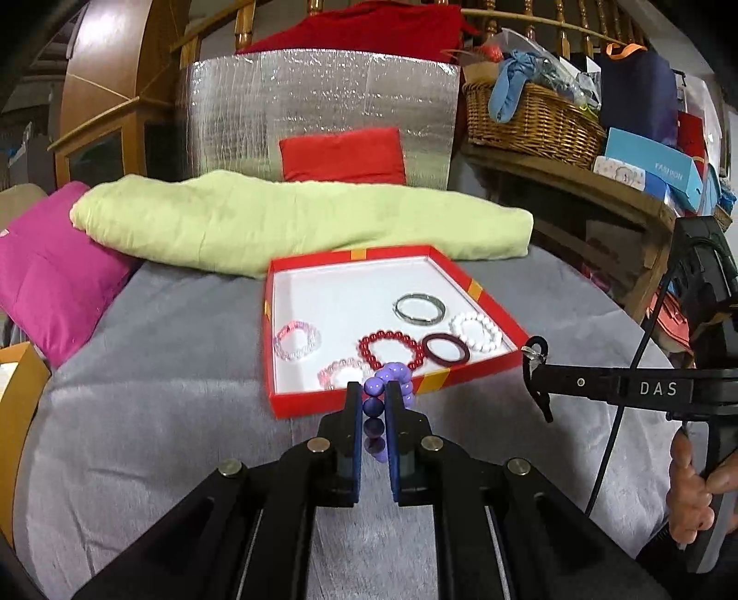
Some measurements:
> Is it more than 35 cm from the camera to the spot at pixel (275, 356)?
No.
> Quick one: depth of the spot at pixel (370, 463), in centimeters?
19.0 cm.
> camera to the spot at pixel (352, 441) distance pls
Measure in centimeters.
7.7 cm.
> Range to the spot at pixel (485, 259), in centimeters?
51.8 cm.
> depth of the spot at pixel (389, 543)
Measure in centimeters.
14.0 cm.
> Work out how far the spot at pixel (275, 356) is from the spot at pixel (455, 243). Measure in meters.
0.358 m.
